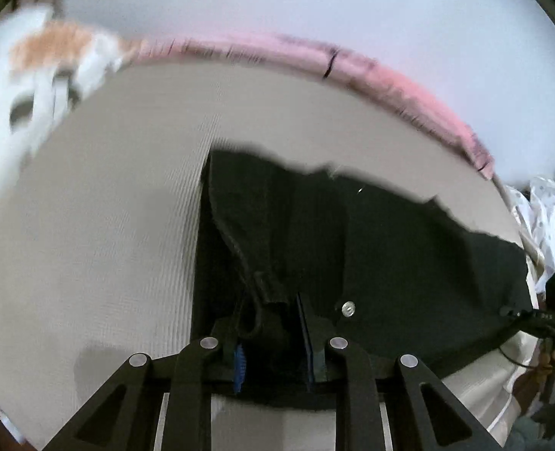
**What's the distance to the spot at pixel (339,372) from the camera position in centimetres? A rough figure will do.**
6

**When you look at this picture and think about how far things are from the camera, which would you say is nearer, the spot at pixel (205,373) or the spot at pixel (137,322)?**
spot at pixel (205,373)

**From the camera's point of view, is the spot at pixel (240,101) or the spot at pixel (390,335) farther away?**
spot at pixel (240,101)

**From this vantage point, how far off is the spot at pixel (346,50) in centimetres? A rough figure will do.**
37

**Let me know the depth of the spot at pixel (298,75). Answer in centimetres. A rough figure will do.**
38

